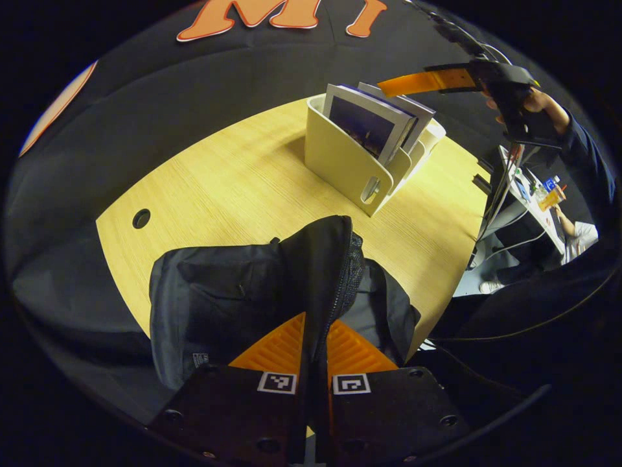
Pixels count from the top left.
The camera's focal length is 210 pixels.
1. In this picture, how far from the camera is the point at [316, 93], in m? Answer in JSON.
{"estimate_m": 0.638}
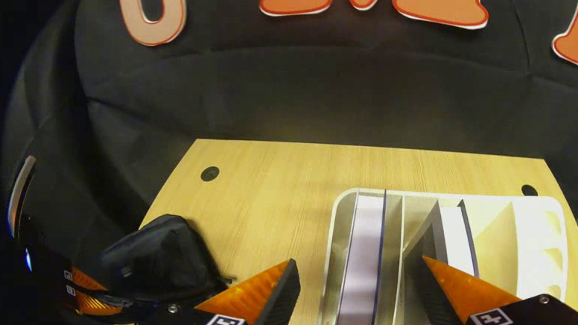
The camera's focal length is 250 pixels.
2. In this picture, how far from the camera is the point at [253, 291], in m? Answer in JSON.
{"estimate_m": 0.109}
